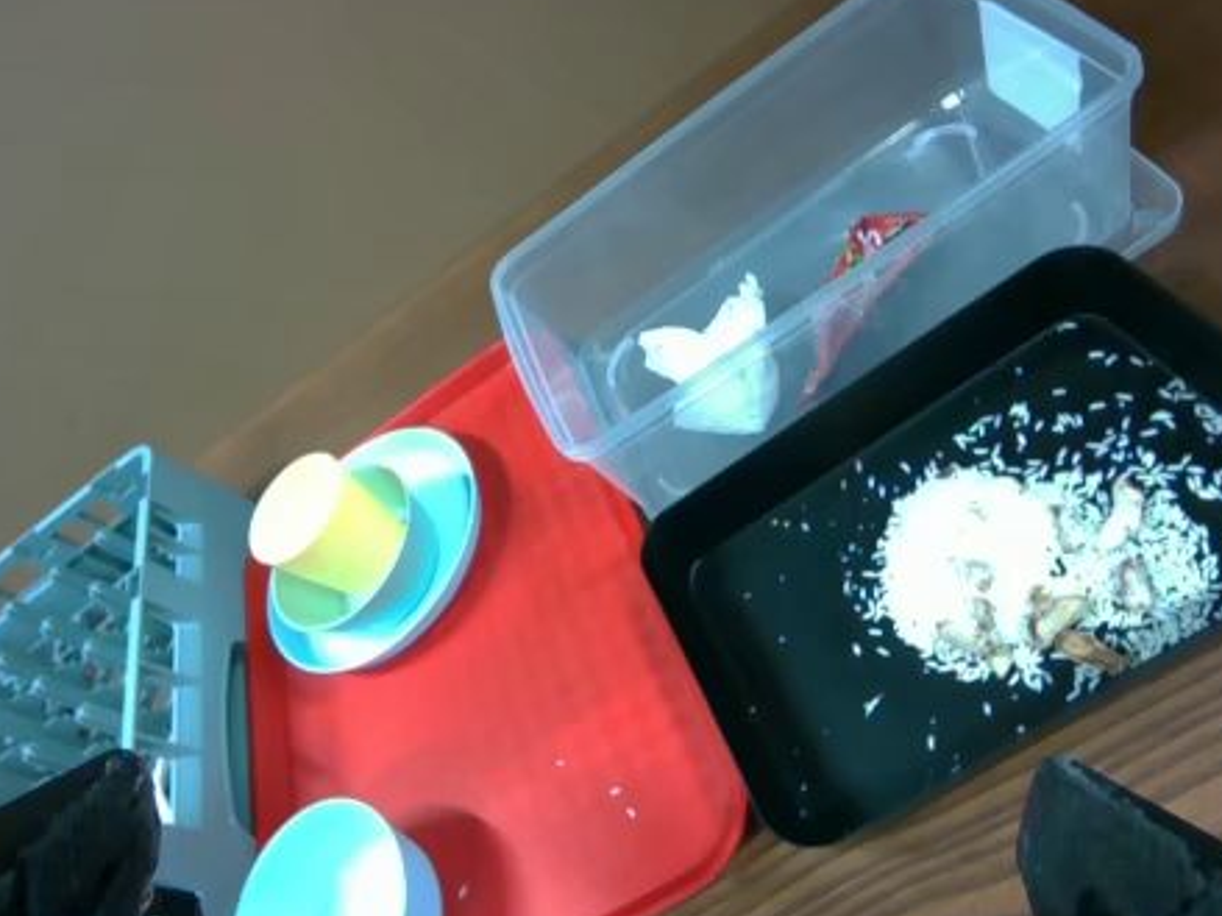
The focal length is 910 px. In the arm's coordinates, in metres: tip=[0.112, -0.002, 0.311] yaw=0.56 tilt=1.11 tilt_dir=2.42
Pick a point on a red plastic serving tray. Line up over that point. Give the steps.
Red plastic serving tray: at (524, 741)
Where the gripper would land: below the picture
Offset right in the picture ≈ -0.224 m
Offset up in the picture ≈ 0.129 m
Picture right, in the arm's axes = (cos(yaw), sin(yaw)) = (cos(0.56), sin(0.56)) = (0.847, 0.531)
Picture up, in the arm's axes = (-sin(yaw), cos(yaw)) = (-0.531, 0.847)
Move = offset right × picture right + offset up × picture up = -0.224 × (0.847, 0.531) + 0.129 × (-0.531, 0.847) = (-0.258, -0.010) m
Target = tip + move = (0.112, -0.002) + (-0.258, -0.010) = (-0.146, -0.012) m
Distance to move = √((-0.258)² + (-0.010)²) = 0.258 m
Lined up before the move (within 0.02 m)? 0.258 ≥ 0.02, so no
